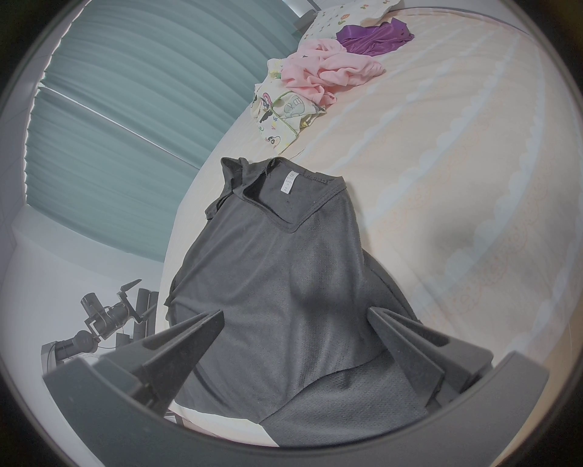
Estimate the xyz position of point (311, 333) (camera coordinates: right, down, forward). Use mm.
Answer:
(17, 82, 116)

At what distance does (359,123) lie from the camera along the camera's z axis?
0.552 feet

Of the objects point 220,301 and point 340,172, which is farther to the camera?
point 220,301

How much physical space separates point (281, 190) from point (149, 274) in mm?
2585

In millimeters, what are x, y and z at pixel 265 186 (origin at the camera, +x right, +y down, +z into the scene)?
(-40, -76, 244)

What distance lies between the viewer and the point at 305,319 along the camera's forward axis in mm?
125

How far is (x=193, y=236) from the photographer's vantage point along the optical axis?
1.549ft

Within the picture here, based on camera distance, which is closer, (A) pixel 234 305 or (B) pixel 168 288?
(A) pixel 234 305

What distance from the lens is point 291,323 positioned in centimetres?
13.3

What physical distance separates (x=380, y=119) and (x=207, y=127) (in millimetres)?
1552

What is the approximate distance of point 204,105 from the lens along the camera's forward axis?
1006 millimetres

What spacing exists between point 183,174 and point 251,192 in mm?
1604

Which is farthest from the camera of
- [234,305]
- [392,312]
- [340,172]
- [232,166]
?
[232,166]

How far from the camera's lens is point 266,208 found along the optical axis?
0.712 feet

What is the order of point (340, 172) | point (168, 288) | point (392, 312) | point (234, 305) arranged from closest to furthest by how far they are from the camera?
point (392, 312) → point (340, 172) → point (234, 305) → point (168, 288)

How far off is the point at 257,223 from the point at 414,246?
0.626ft

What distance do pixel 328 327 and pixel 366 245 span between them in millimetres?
72

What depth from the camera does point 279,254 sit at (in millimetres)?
176

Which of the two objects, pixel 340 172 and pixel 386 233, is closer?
pixel 386 233

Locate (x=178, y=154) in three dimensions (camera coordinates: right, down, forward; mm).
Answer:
(-1070, -757, 1199)

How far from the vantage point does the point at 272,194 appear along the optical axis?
0.226 meters

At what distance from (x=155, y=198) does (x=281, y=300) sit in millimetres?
1988

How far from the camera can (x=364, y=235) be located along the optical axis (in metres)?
0.126
